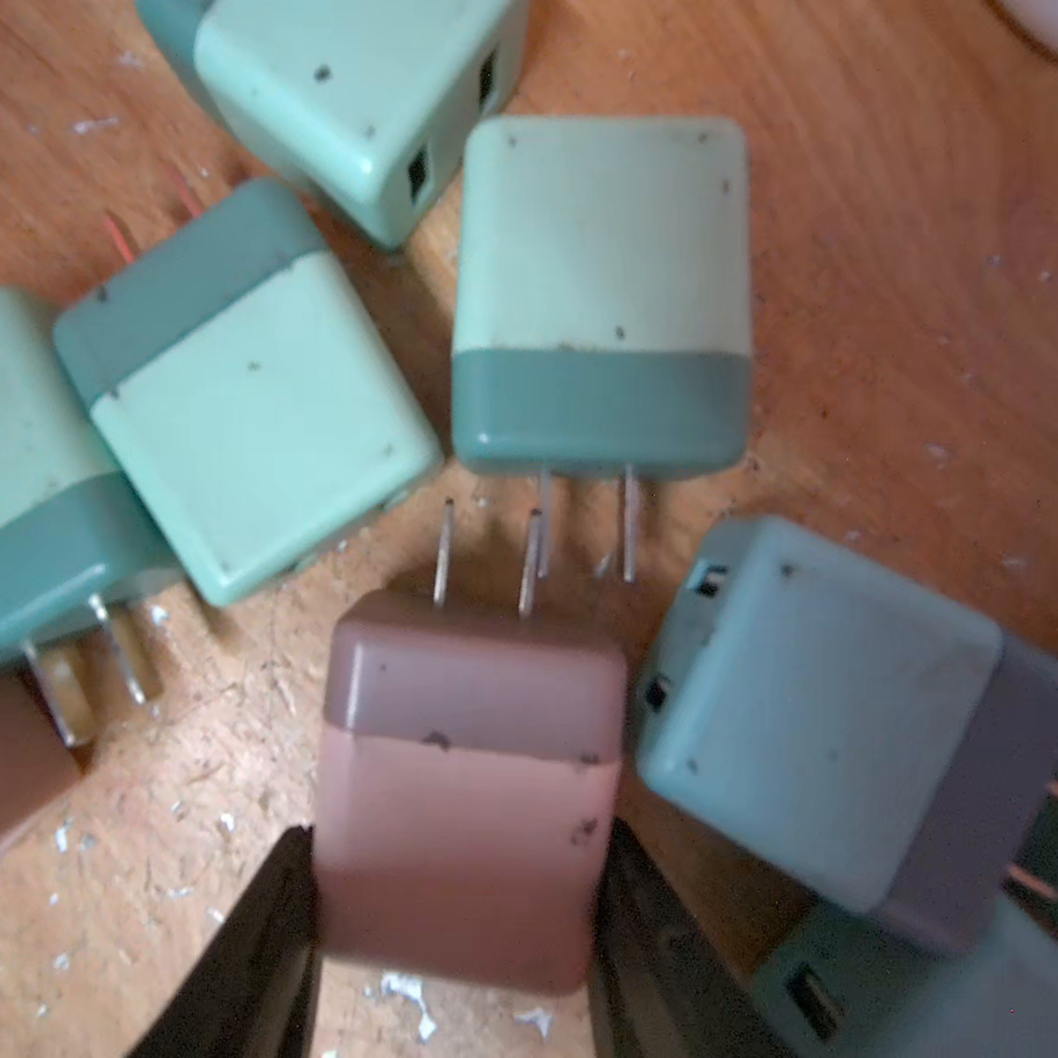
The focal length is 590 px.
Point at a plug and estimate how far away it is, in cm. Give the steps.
Location: (856, 729)
Opposite edges: (779, 866), (917, 583)
Size in pixels = √((917 - 779)² + (866 - 583)²) = 315 px
Real size ≈ 4.0 cm
Depth = focal length · real size / size in pixels = 590 · 4.0 / 315 = 7.5 cm
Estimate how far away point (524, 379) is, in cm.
8.1
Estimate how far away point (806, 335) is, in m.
0.10
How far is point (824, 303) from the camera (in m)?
0.10
